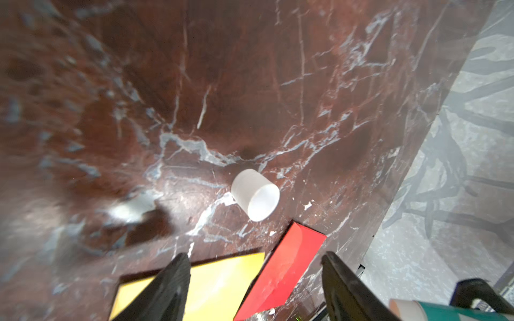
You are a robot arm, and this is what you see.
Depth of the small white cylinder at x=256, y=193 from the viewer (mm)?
Approx. 102 mm.
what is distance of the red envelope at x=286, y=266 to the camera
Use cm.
Approx. 20 cm.
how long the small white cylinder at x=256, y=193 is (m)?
Approx. 0.03 m.
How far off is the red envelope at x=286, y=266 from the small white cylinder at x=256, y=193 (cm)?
Approx. 14 cm.
